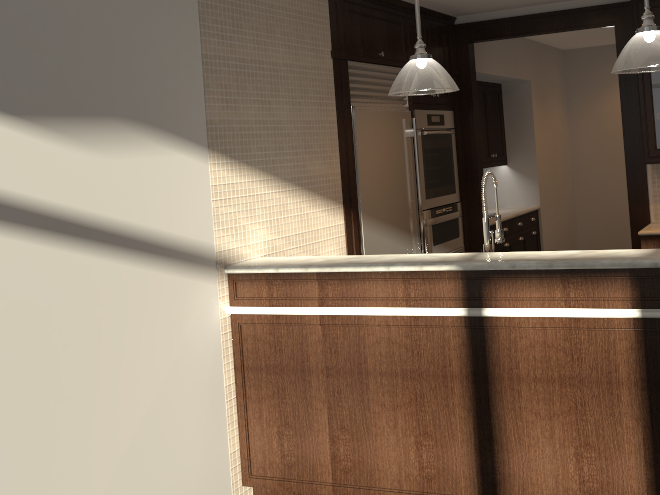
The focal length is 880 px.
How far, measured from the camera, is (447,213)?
651 cm

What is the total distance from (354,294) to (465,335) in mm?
517

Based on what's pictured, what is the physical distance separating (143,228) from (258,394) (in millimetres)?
988

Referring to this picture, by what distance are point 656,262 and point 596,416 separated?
0.64 m

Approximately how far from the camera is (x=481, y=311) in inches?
139

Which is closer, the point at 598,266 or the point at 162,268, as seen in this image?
the point at 598,266

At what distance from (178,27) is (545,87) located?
609 cm

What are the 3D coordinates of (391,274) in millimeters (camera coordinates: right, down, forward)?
(258, 111, 3719)

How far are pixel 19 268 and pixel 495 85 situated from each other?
6.32m

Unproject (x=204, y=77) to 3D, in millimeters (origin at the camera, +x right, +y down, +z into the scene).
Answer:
(-566, -764, 3961)

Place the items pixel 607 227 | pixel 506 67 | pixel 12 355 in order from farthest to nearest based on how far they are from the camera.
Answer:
pixel 607 227 > pixel 506 67 > pixel 12 355

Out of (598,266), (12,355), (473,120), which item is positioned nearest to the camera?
(12,355)

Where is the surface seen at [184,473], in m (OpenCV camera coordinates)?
(-0.59, 0.92, 3.85)

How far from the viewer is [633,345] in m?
3.29

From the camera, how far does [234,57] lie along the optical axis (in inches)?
164

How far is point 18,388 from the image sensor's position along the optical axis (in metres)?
3.08

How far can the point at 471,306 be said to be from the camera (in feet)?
11.7

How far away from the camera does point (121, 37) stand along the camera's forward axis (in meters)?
3.49

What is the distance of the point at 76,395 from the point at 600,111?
25.9ft

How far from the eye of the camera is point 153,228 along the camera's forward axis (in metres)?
3.67

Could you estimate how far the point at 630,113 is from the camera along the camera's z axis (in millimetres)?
6295

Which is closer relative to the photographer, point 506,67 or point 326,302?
point 326,302

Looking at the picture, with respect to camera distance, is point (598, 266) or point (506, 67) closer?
point (598, 266)
